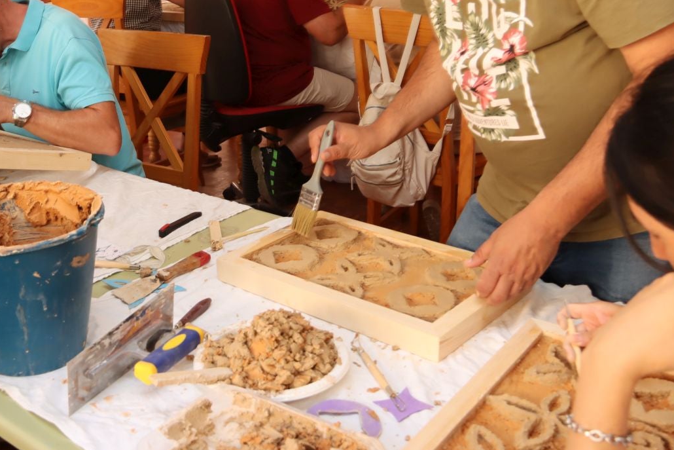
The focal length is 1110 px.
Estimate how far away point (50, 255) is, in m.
1.339
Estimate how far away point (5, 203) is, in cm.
156.0
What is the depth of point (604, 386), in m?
1.023
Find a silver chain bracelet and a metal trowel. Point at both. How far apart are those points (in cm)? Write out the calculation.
Silver chain bracelet: at (595, 433), depth ≈ 101.3 cm
Metal trowel: at (117, 350), depth ≈ 137.5 cm
Difference across the image ≈ 46.6 cm
Depth difference = 137.5 − 101.3 = 36.2 cm
Straight-line distance = √(difference across the image² + depth difference²) = √(46.6² + 36.2²) = 59.0 cm
